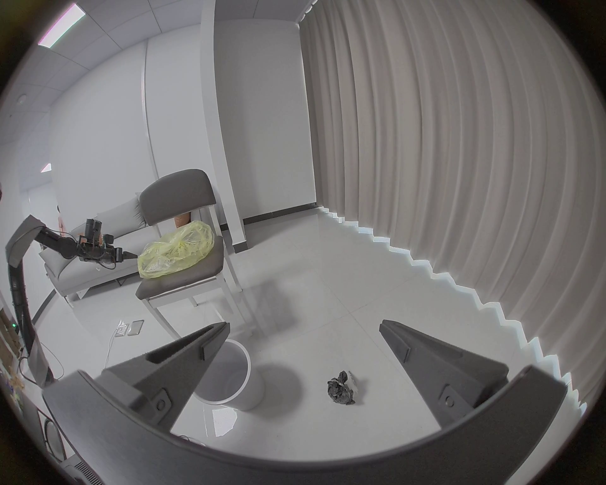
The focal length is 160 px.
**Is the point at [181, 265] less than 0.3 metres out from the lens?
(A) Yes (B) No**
B

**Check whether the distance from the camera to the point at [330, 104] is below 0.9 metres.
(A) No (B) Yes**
A

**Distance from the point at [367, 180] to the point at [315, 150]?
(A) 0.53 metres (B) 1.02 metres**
B

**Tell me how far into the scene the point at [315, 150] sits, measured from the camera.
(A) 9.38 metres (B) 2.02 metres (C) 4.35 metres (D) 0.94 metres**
B

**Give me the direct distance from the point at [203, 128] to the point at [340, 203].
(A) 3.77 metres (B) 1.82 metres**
B

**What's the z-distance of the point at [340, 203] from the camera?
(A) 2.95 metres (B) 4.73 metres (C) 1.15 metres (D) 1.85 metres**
D

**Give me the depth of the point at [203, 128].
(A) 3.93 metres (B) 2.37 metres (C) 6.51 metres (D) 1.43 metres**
D

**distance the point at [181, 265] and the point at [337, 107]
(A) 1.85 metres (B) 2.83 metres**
A

